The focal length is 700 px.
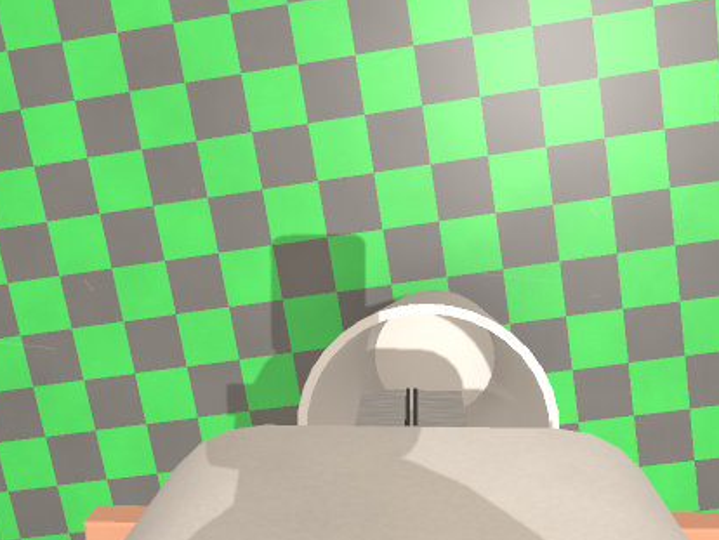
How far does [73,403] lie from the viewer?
1.069 feet

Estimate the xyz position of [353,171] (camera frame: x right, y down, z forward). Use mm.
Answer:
(-2, -41, 292)

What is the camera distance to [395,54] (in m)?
0.282

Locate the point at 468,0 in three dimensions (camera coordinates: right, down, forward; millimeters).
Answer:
(43, -107, 275)

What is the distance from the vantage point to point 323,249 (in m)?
0.299

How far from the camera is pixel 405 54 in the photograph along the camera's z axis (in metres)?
0.281

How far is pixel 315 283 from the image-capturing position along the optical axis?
0.302 meters

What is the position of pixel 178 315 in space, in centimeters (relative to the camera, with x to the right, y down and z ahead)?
(-7.9, 2.0, 31.2)

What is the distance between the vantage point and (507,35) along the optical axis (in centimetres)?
27.5

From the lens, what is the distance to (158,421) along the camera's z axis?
12.66 inches

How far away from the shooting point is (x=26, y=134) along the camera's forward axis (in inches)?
12.13

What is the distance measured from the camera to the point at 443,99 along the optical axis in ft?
0.926
